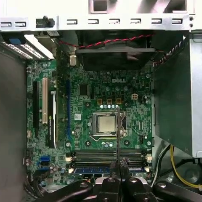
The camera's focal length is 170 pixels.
How far apart are point x=147, y=173 and the ram @ x=96, y=170 in real space, point to point (cm)? Tell me briefly.
Around 10.1 cm.
Give me the range from the camera to point x=24, y=149. Use cm. Tell me briefly.
Maybe 32.5 cm.
Tell me how far into the scene the ram @ x=96, y=170 sits, measured from the camera. Use cm. Tell me briefly.
Estimated at 30.6 cm.
